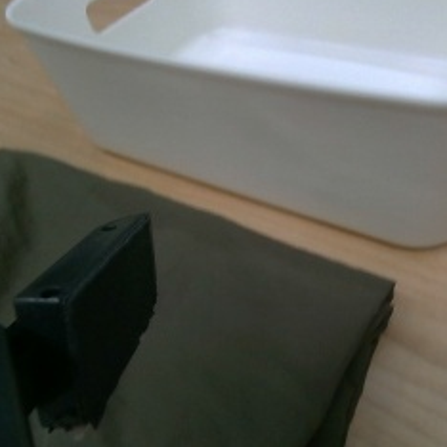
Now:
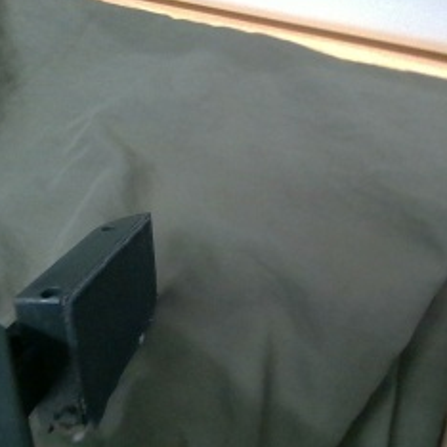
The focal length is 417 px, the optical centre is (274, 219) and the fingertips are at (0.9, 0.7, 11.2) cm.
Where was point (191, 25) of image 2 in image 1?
[166, 203]
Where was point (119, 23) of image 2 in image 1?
[112, 196]
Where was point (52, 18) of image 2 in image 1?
[62, 191]
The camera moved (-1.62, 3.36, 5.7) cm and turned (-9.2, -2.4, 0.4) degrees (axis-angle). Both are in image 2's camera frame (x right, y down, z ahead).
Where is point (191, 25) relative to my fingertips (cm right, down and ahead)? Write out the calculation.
In image 1: (166, 203)
Lens distortion: small
Corrected for the turn = (166, 203) rotated by (9.2, 2.4, -0.4) degrees = (182, 136)
Disparity in y = 136 - 25 = 111 px
Pixels from centre = 136 - 219 = -83 px
Depth = (focal length * move down - pixels from centre * move ahead) / disparity = (417 * 3.36 - (-83) * 5.7) / 111 = (1401.12 - (-473.1)) / 111 = 1874.22 / 111 = 16.9 cm
Right of the camera = (x - centre x) * depth / focal length = (191 - 274) * 16.9 / 417 = -3.4 cm
Down from the camera = (y - centre y) * depth / focal length = (25 - 219) * 16.9 / 417 = -7.9 cm
Offset = (right, down, depth) - fingertips = (-3.4, -7.9, 16.9) - (0.9, 0.7, 11.2) = (-4.3, -8.6, 5.7) cm
Is that point where the fingertips would close? no
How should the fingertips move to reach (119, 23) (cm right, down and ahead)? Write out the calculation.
In image 1: (112, 196)
Lens distortion: small
Corrected for the turn = (112, 196) rotated by (9.2, 2.4, -0.4) degrees = (128, 130)
Disparity in y = 130 - 23 = 107 px
Pixels from centre = 130 - 219 = -89 px
Depth = (focal length * move down - pixels from centre * move ahead) / disparity = (417 * 3.36 - (-89) * 5.7) / 107 = (1401.12 - (-507.3)) / 107 = 1908.42 / 107 = 17.8 cm
Right of the camera = (x - centre x) * depth / focal length = (119 - 274) * 17.8 / 417 = -6.6 cm
Down from the camera = (y - centre y) * depth / focal length = (23 - 219) * 17.8 / 417 = -8.4 cm
Offset = (right, down, depth) - fingertips = (-6.6, -8.4, 17.8) - (0.9, 0.7, 11.2) = (-7.5, -9.1, 6.6) cm
Is that point where the fingertips would close? no
